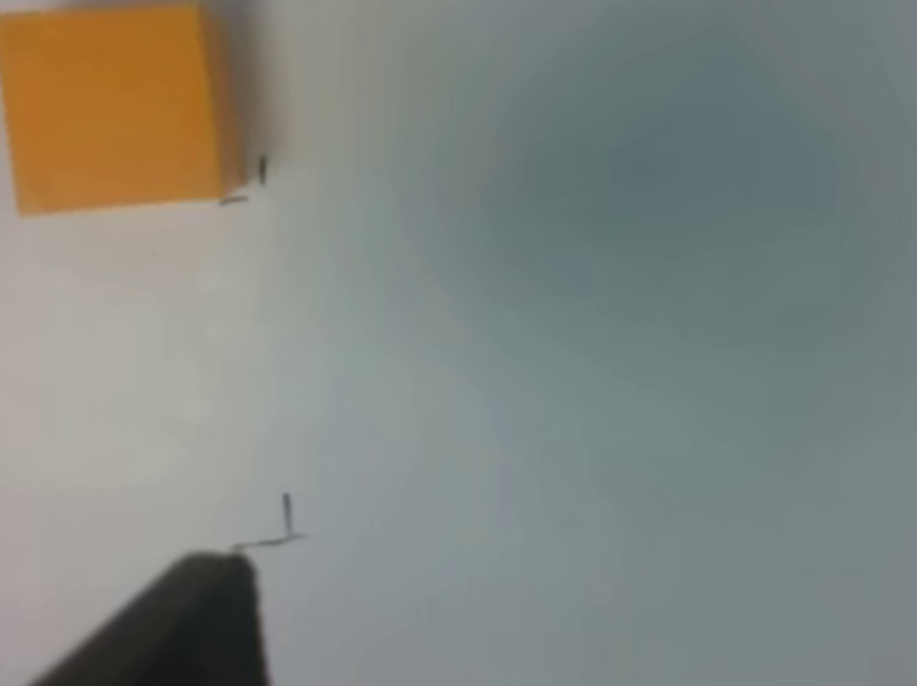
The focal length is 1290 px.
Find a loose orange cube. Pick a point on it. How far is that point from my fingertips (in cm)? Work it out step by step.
Where the fingertips would meet: at (637, 611), depth ~ 12.0 cm
Loose orange cube: at (110, 106), depth ~ 25.6 cm
Ahead = object depth - fingertip depth = 25.6 - 12.0 = 13.6 cm
Right of the fingertips ~ -9.8 cm
Down from the fingertips ~ -6.5 cm
Distance = sqrt(ahead**2 + right**2 + down**2) = sqrt(13.6**2 + (-9.8)**2 + (-6.5)**2) = 18.0 cm
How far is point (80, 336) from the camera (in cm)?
30.2
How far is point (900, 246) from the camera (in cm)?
32.2
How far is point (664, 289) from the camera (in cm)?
31.6
